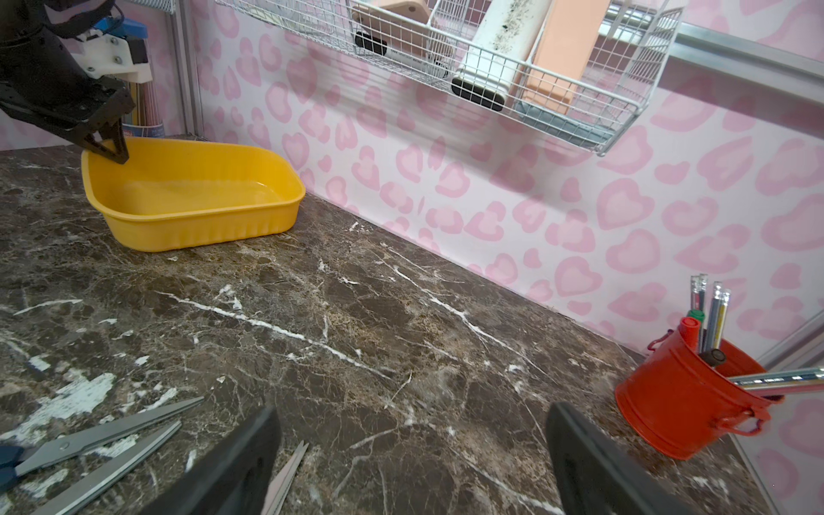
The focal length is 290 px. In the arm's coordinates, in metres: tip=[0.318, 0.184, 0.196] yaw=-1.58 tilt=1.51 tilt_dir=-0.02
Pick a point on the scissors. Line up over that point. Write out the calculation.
Scissors: pixel (78, 494)
Spot straight below the gripper: below the image
Gap right in the image ≈ -0.178 m
Gap up in the image ≈ 0.031 m
Image right, in the arm's axes = (cos(yaw), sin(yaw)) = (cos(-1.58), sin(-1.58)) = (-0.009, -1.000)
Image up, in the arm's axes = (-sin(yaw), cos(yaw)) = (1.000, -0.009)
Move = gap right × image right + gap up × image up = -0.178 × (-0.009, -1.000) + 0.031 × (1.000, -0.009) = (0.033, 0.178) m
Target = tip + move = (0.318, 0.184) + (0.033, 0.178) = (0.351, 0.362) m
Length of the move = √(0.033² + 0.178²) = 0.181 m
Lined up already (within 0.02 m)? 0.181 ≥ 0.02, so no
